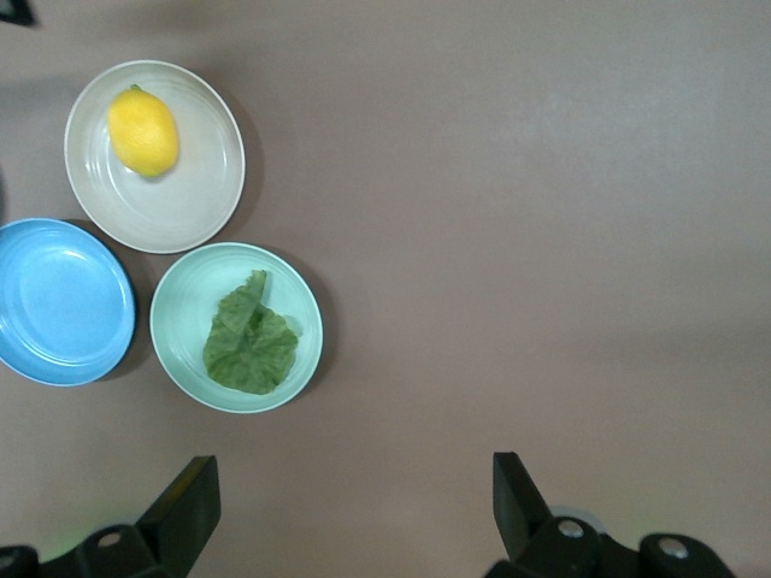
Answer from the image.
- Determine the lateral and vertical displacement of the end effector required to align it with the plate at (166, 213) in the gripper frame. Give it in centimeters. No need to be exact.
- The alignment correction needed for the plate at (166, 213) in the tool frame is 23 cm left and 10 cm up.
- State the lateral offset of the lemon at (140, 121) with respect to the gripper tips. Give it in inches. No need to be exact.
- Estimate: 9 in left.
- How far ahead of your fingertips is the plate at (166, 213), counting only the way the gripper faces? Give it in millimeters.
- Around 369 mm forward.
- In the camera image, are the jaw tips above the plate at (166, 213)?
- No.
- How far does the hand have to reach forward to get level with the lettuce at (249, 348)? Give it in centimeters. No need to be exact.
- 37 cm from the fingertips.
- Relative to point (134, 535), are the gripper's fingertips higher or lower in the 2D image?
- The gripper's fingertips are higher in the 2D image.
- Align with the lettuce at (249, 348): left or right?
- Left, as far as I can tell.
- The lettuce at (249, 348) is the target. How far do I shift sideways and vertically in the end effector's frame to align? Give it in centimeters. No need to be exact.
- It's 14 cm left and 5 cm down in the gripper's frame.
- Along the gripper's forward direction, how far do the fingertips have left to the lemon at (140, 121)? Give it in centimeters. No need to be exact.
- About 31 cm.
